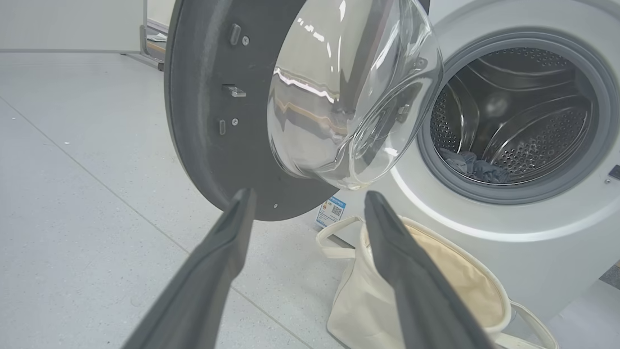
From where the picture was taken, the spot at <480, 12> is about 474 mm away.
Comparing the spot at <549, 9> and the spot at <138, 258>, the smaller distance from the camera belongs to the spot at <549, 9>.
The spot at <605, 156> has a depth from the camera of 455 mm.
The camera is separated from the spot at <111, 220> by 700 mm.
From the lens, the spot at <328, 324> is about 597 mm away.
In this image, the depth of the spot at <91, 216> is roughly 693 mm.
